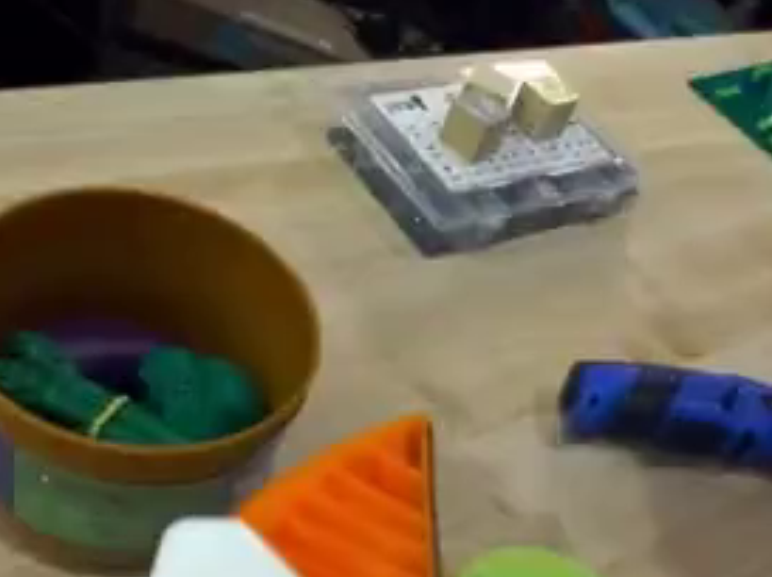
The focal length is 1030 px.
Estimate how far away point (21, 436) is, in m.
0.37
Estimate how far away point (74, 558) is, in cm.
42.9
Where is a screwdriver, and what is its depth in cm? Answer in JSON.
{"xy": [742, 420], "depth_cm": 59.1}
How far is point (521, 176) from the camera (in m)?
0.70
